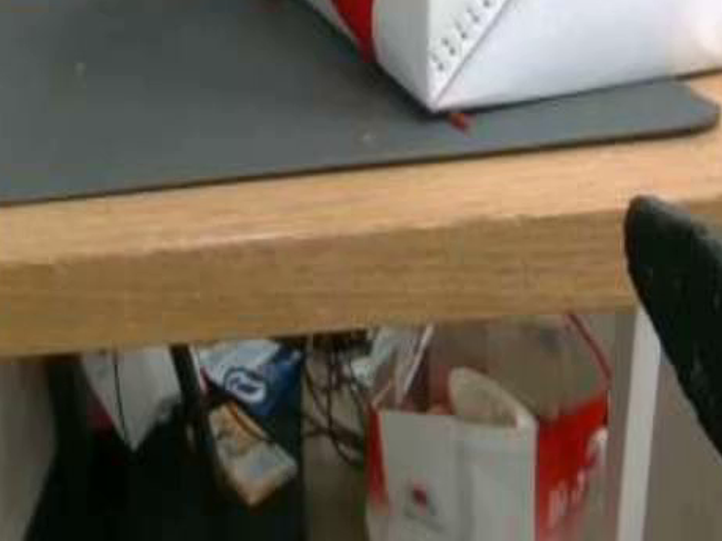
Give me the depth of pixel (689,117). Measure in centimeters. about 23.2 centimeters
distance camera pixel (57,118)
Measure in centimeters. about 27.6 centimeters
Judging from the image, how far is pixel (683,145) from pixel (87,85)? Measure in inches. about 8.8 inches
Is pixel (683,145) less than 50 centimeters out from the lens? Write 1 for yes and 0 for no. 1
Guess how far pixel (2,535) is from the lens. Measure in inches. about 41.8 inches
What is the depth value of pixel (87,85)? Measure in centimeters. about 30.9 centimeters
